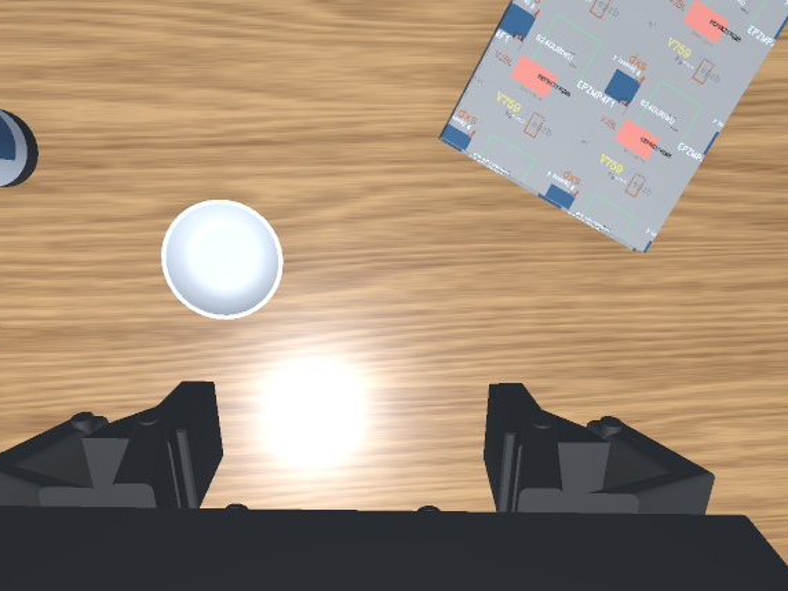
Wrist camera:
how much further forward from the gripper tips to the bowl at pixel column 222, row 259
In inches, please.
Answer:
11
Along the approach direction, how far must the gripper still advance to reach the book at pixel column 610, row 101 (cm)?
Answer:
30
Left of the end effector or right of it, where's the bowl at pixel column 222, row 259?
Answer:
left
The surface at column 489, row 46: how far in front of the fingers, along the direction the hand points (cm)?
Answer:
30
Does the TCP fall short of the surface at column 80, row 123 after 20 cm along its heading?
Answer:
yes
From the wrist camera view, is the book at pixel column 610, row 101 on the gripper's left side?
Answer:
no
